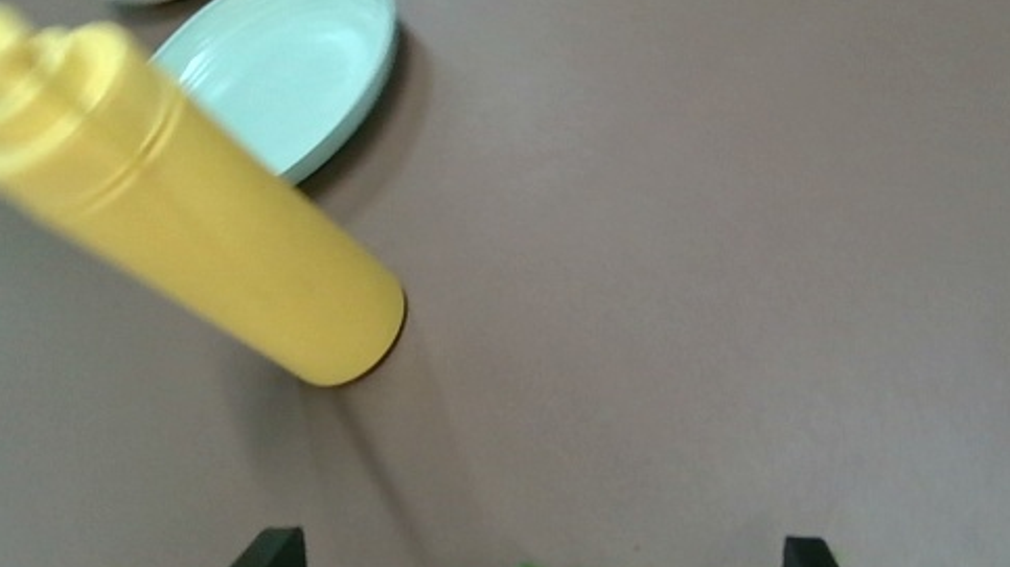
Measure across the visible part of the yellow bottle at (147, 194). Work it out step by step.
Actual span ≈ 5.9 cm
Edge pixels: (107, 259), (199, 112)
Span in the image = √((199 − 107)² + (259 − 112)²) = 173 px
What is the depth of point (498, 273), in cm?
36.6
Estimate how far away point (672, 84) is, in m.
0.388
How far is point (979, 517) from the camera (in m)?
0.250
